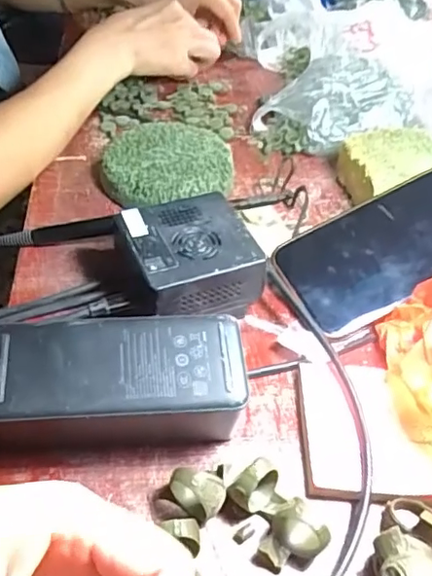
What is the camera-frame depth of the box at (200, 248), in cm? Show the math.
Opposite edges: (123, 257), (266, 258)
Actual size across the line of sight: about 9.3 cm
Size in pixels = sqrt((266 - 123)^2 + (258 - 257)^2) = 143 px
Focal length: about 560 px
Distance = focal length * actual size / size in pixels = 560 * 9.3 / 143 = 36.4 cm
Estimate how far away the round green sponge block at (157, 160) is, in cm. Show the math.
Opposite edges: (98, 172), (232, 155)
Actual size across the line of sight: about 10.8 cm
Size in pixels = sqrt((232 - 98)^2 + (172 - 155)^2) = 135 px
Distance = focal length * actual size / size in pixels = 560 * 10.8 / 135 = 44.8 cm
